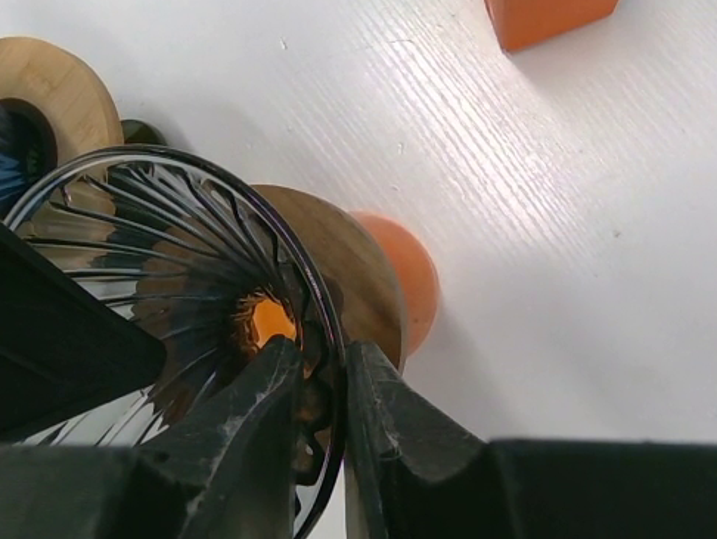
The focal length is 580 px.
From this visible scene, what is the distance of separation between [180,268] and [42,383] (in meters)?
0.056

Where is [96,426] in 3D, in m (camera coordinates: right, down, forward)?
(-0.082, 0.049, 0.176)

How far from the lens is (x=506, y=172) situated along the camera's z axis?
307 mm

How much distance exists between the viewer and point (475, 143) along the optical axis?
12.23 inches

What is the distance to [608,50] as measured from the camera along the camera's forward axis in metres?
0.292

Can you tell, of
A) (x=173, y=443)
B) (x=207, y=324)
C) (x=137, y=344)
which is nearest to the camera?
(x=173, y=443)

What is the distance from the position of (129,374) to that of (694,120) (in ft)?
0.905

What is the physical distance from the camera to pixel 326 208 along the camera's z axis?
0.598 feet

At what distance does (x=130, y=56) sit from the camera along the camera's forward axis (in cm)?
36.6

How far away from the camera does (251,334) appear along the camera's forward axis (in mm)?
200

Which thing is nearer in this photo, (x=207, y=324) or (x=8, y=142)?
(x=207, y=324)

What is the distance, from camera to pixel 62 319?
0.150m

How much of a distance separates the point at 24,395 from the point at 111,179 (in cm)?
6.6

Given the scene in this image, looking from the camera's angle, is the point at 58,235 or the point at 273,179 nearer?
the point at 58,235

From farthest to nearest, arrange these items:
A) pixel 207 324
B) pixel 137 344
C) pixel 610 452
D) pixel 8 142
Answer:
pixel 8 142
pixel 207 324
pixel 137 344
pixel 610 452

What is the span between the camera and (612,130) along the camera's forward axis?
0.293m

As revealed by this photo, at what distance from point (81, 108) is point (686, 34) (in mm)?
290

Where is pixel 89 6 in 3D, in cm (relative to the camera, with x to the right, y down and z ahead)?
(-17.8, -17.4, 37.4)

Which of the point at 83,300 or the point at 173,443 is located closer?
the point at 173,443

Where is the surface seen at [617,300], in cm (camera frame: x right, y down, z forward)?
(12.9, 1.6, 29.5)

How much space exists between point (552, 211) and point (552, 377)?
0.085m

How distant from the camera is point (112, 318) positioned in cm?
16.4

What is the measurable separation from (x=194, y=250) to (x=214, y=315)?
2.6 cm
